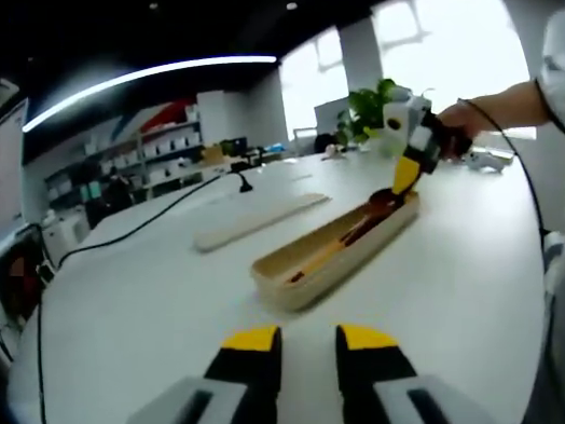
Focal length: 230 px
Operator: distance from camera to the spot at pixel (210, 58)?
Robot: 2869 mm
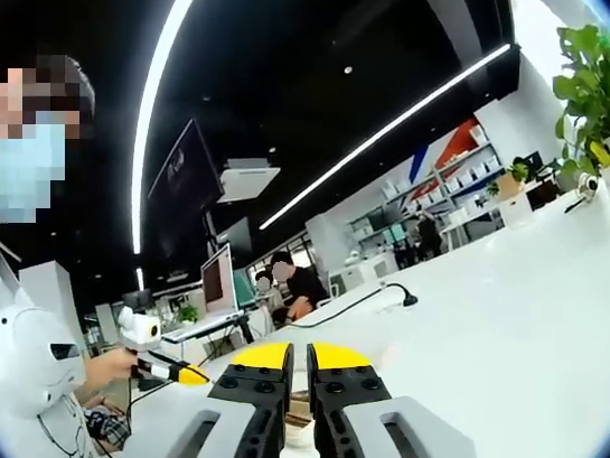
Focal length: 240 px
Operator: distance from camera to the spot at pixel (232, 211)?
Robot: 4662 mm
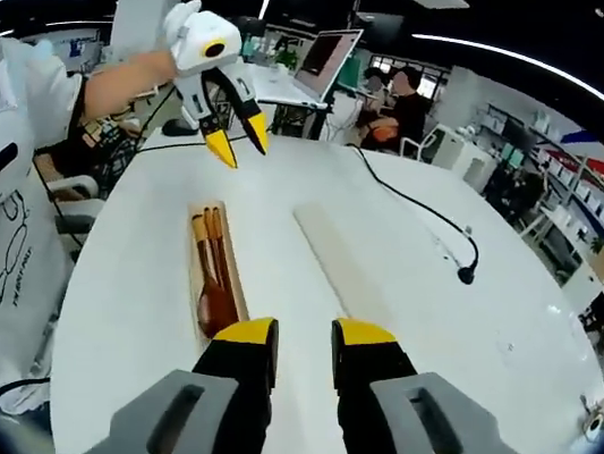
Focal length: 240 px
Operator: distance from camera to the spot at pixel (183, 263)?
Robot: 257 mm
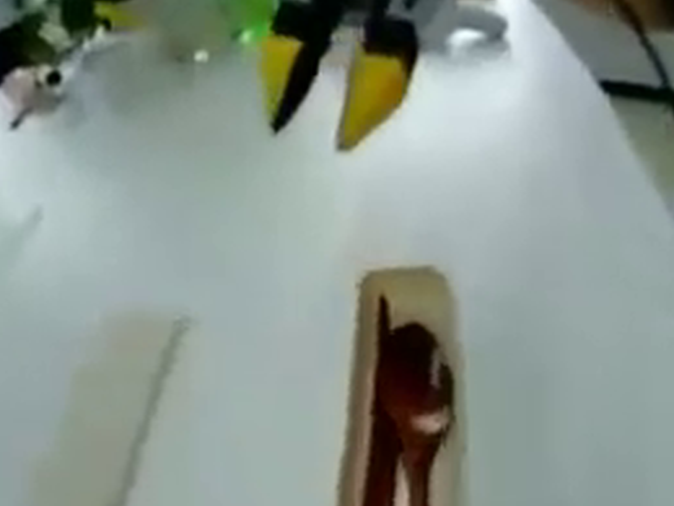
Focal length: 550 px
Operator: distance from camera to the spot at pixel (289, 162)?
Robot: 474 mm
